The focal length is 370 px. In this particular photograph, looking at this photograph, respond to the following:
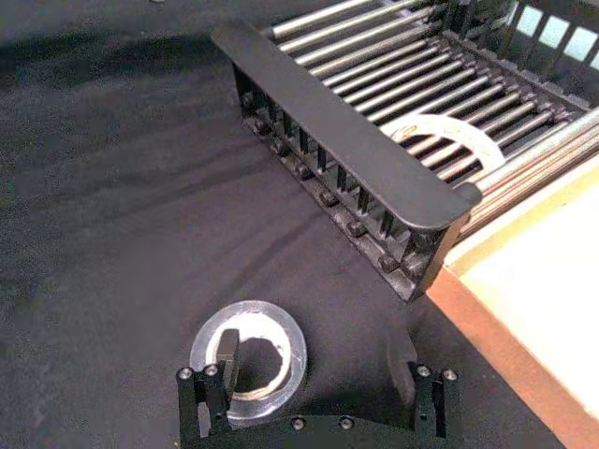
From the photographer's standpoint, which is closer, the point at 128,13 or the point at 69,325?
the point at 69,325

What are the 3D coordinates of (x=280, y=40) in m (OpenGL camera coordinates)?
(-0.017, 0.148, -0.286)

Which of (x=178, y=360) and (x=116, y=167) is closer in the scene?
(x=178, y=360)

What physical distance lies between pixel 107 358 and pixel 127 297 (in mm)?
39

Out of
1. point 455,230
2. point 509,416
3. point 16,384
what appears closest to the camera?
point 455,230

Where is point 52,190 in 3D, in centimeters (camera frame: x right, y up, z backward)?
(-20.1, 3.2, -29.5)

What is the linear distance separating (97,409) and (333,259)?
160mm

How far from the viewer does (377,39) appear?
1.166 ft

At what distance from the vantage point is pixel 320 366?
0.673ft

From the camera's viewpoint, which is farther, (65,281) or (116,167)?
(116,167)

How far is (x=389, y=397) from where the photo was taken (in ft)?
0.636

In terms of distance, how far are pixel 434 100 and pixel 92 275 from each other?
0.989 ft

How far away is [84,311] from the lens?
0.762ft

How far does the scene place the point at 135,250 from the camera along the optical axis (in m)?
0.257

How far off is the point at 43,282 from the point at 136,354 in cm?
9.1

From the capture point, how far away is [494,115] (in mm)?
318

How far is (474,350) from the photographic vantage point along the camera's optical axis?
20.6 centimetres

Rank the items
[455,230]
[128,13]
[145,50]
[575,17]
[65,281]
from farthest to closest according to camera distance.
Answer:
[128,13], [145,50], [575,17], [65,281], [455,230]

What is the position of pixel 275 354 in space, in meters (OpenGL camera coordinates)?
(-0.015, -0.071, -0.210)

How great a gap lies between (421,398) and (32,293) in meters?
0.246

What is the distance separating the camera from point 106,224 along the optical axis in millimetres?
272

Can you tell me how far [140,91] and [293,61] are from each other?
21.6 centimetres

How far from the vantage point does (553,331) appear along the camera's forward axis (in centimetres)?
20.9
